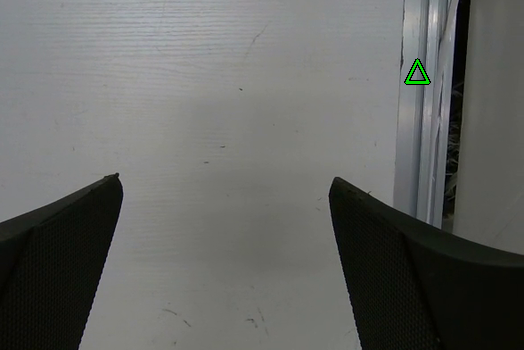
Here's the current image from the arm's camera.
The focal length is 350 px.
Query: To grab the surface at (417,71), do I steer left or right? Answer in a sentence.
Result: The answer is right.
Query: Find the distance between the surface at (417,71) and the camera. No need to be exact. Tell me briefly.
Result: Roughly 354 millimetres from the viewpoint.
